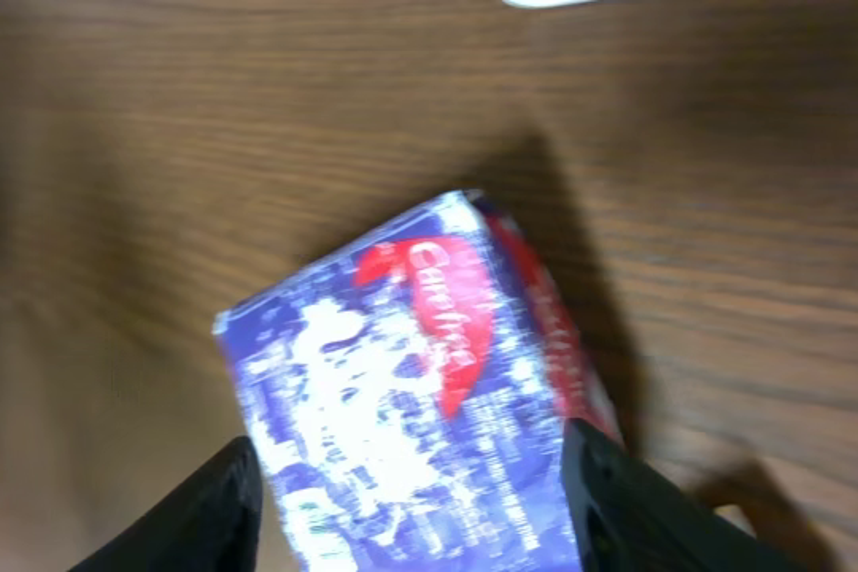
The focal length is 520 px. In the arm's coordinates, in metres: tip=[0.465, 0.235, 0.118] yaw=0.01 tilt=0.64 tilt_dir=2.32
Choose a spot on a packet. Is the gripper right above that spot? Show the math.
Packet: at (417, 378)
Spot straight below the gripper: (463, 427)
Offset right in the image ≈ -0.012 m
Offset up in the image ≈ 0.012 m
Image right, in the arm's axes = (cos(yaw), sin(yaw)) = (cos(0.01), sin(0.01)) = (1.000, 0.010)
Image up, in the arm's axes = (-sin(yaw), cos(yaw)) = (-0.010, 1.000)
Move = offset right × image right + offset up × image up = -0.012 × (1.000, 0.010) + 0.012 × (-0.010, 1.000) = (-0.012, 0.012) m
Goal = tip + move = (0.465, 0.235) + (-0.012, 0.012) = (0.453, 0.247) m
Length of the move = √((-0.012)² + 0.012²) = 0.017 m
Lined up (within 0.02 m)? 0.017 < 0.02, so yes
